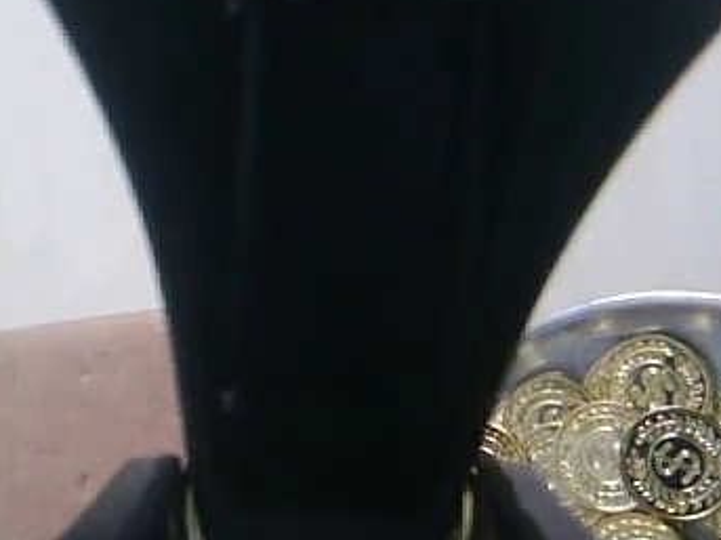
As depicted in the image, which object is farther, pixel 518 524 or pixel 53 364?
pixel 53 364

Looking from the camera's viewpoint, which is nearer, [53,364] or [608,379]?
[53,364]

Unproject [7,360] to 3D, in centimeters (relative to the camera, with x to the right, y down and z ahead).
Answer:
(-11.1, 2.8, 32.4)

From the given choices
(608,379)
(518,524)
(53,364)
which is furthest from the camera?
(608,379)

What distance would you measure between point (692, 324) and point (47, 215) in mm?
290

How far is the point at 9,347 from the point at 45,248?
0.502ft

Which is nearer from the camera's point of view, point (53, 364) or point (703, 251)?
point (53, 364)

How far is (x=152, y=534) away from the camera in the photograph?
9.7cm

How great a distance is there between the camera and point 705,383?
0.326 meters

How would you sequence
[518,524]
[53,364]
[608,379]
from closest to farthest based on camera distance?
1. [518,524]
2. [53,364]
3. [608,379]

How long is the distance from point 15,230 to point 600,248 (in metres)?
0.274

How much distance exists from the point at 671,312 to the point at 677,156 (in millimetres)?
55

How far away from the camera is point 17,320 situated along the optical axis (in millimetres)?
469

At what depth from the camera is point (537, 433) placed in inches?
13.53

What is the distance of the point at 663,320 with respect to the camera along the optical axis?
332mm

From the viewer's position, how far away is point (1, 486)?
0.314 metres

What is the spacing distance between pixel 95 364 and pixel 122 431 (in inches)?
0.92

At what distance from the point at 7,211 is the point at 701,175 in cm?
31.3

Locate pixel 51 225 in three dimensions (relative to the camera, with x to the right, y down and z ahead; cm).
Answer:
(-14.2, -2.0, 47.1)

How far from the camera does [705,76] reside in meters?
0.351

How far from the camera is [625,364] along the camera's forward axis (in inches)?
13.26

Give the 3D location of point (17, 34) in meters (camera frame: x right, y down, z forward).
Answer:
(-0.169, -0.116, 0.508)

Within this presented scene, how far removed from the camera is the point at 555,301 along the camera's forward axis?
1.174 ft
